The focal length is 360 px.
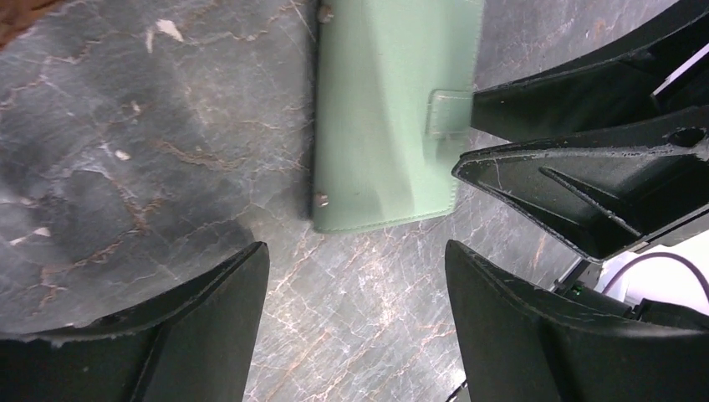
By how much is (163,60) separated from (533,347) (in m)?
0.128

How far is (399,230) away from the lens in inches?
8.33

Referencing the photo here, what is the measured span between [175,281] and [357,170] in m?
0.084

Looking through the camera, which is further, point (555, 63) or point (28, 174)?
point (555, 63)

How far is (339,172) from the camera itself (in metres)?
0.156

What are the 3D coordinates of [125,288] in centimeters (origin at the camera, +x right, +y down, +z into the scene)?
(-8.3, 3.0, 12.6)

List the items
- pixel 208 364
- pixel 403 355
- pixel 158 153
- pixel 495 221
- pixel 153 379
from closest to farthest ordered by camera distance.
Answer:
pixel 153 379, pixel 208 364, pixel 158 153, pixel 403 355, pixel 495 221

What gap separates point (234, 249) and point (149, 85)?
68mm

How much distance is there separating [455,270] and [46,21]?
0.141 meters

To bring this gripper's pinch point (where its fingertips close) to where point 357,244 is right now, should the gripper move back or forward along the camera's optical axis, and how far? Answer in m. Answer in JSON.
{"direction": "forward", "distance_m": 0.044}

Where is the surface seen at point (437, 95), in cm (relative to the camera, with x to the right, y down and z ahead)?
(3.5, -4.8, 16.2)

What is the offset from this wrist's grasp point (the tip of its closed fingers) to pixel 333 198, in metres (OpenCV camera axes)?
(-0.010, -0.020, 0.010)

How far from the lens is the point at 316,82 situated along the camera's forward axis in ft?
0.490

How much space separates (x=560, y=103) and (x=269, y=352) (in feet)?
0.617

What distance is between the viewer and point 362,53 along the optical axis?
0.457ft

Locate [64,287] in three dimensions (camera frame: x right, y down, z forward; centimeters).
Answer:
(-9.5, 2.7, 11.5)

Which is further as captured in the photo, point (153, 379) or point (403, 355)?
point (403, 355)

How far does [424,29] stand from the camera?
0.148m

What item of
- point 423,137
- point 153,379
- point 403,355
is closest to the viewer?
point 153,379

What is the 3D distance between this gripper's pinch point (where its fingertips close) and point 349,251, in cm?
4.3

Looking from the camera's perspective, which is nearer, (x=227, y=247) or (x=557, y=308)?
(x=557, y=308)

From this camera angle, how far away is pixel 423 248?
232 mm

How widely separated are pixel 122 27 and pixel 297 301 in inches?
5.13

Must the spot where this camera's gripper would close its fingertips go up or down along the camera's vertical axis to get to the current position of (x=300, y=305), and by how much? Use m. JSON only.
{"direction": "down", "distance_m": 0.033}

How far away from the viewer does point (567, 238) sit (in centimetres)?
16.5

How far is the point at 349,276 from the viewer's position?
0.197 meters

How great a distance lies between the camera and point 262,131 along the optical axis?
14.1cm
